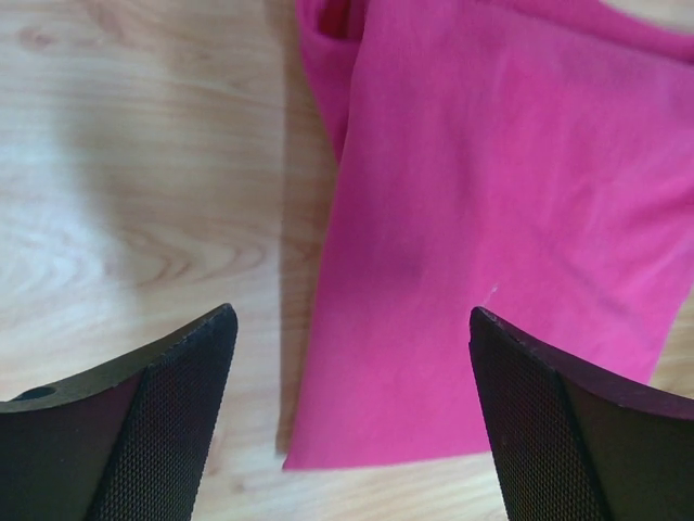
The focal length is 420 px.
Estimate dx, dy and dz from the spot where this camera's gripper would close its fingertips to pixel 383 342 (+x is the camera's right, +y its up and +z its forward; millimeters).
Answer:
(14, -14, 35)

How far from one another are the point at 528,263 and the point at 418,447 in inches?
4.50

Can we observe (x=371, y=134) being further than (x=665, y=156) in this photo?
No

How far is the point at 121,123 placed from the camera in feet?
0.451

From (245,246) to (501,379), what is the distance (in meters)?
0.106

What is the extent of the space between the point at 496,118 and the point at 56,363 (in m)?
0.189

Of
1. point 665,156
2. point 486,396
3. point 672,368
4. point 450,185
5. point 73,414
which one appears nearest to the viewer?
point 73,414

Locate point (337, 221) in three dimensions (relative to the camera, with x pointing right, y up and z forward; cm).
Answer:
(-0.6, 1.5, 15.4)

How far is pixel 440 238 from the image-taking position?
0.559 ft

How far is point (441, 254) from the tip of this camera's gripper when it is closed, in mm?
50

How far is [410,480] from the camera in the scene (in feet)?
0.863

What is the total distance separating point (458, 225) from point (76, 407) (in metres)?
0.141

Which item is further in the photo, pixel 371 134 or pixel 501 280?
pixel 501 280

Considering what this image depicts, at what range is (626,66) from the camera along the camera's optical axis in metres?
0.170

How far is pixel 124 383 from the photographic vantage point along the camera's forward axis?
82mm

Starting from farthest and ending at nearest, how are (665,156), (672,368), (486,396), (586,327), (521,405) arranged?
(672,368), (586,327), (665,156), (486,396), (521,405)

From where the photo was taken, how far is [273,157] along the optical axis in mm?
160

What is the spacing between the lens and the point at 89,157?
137mm

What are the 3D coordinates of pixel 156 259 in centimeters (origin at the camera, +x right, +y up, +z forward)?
(-7.4, 0.1, 15.7)

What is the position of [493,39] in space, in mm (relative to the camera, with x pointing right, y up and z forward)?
(50, 79, 149)

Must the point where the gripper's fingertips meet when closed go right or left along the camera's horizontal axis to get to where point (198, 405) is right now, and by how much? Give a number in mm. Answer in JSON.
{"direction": "left", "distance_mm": 41}

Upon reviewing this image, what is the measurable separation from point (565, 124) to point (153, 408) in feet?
0.572

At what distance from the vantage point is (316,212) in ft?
0.573

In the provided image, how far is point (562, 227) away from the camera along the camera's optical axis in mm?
190

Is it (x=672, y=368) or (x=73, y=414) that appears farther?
(x=672, y=368)

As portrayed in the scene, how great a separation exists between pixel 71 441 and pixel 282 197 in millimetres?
117

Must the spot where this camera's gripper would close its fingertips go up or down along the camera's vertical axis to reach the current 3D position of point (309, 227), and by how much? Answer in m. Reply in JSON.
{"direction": "up", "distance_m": 0.035}
